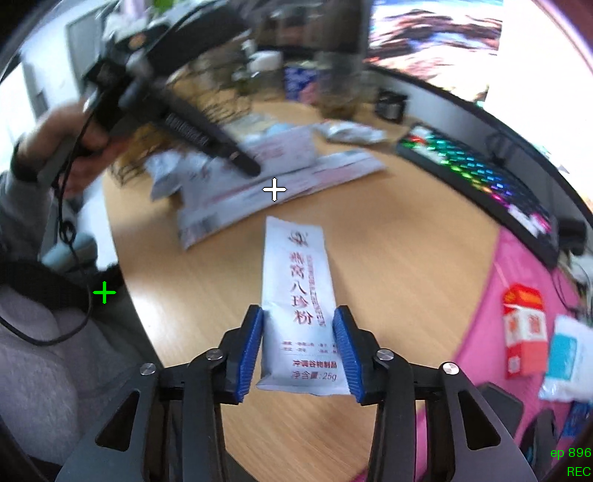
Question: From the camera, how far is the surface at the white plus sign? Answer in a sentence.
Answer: The surface at the white plus sign sits about 22.0 cm away.

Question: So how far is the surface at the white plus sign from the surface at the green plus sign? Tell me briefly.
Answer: About 33.7 cm.

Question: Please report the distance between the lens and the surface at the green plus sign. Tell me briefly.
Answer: Estimated at 28.2 cm.

